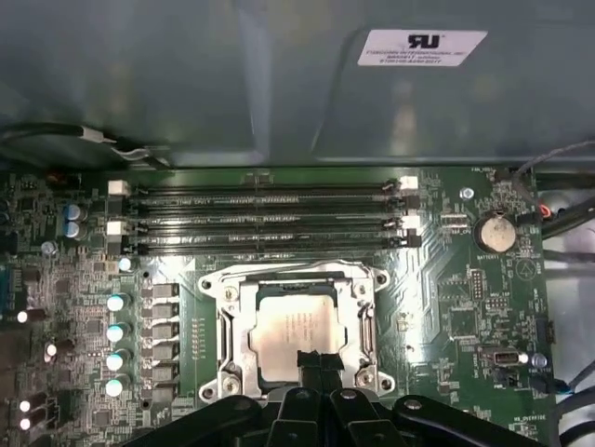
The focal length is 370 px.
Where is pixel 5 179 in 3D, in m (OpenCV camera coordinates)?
(-0.159, -0.026, 0.197)

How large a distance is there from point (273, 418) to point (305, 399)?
0.011 metres

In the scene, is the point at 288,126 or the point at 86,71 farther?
the point at 288,126

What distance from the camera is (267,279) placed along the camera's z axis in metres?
0.197

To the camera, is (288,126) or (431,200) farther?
(431,200)

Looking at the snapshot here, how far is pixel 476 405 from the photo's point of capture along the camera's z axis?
0.202 metres

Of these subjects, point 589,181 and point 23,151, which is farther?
point 589,181

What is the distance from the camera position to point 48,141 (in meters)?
0.160

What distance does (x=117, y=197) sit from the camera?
0.184m

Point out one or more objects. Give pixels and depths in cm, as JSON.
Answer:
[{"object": "cpu", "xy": [295, 322], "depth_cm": 19.1}, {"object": "green motherboard", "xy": [446, 307], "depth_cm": 20.6}]

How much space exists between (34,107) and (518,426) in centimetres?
27.7

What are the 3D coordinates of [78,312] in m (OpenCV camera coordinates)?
(-0.116, 0.045, 0.193)

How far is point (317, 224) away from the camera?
20.3 centimetres

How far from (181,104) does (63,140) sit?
6.5 cm

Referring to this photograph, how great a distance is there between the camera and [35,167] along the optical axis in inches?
7.31

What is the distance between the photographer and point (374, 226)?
205 mm

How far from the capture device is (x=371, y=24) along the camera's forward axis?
8.9 cm
